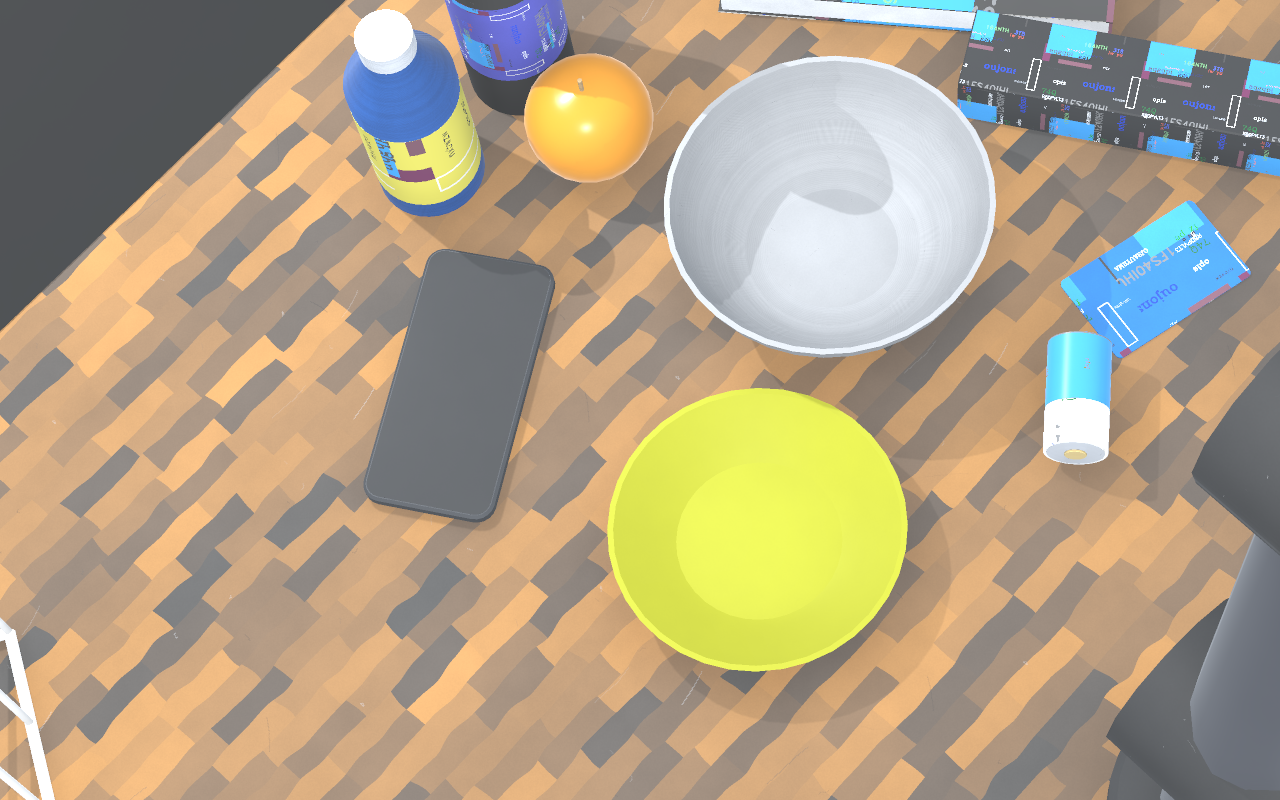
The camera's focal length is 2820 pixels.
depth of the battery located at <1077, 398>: 1.43 m
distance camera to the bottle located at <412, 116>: 1.44 m
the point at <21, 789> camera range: 1.38 m
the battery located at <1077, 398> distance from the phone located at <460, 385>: 0.32 m
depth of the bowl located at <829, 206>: 1.52 m
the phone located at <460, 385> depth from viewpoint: 1.49 m
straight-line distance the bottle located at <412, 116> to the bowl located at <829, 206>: 0.23 m
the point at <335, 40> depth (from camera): 1.59 m
